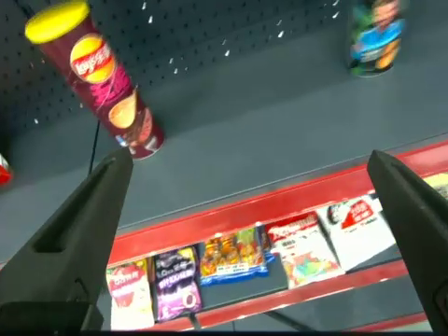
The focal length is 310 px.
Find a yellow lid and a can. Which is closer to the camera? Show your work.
Yellow lid: pixel (58, 19), depth ≈ 31.8 cm
Can: pixel (375, 18), depth ≈ 36.5 cm
Compare the depths: 31.8 < 36.5
Closer: yellow lid
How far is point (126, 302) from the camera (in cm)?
75.4
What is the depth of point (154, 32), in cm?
49.6
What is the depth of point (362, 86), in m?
0.422
